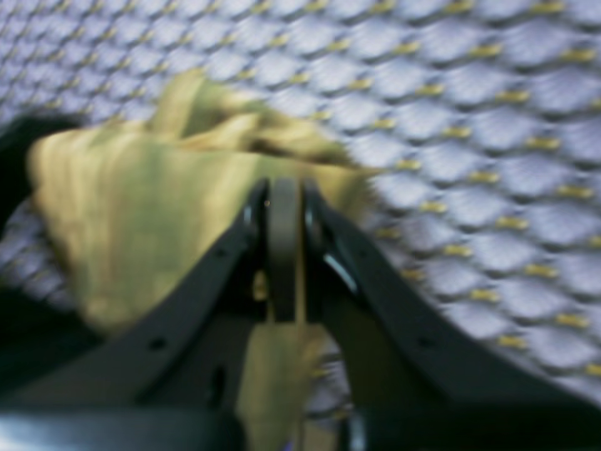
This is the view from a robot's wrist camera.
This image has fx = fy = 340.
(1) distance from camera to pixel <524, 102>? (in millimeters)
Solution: 165mm
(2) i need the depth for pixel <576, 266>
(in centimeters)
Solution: 16.5cm
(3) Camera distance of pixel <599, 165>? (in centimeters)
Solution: 15.7cm
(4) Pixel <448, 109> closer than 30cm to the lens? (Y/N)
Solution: Y
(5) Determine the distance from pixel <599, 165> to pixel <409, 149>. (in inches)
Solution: 3.3in
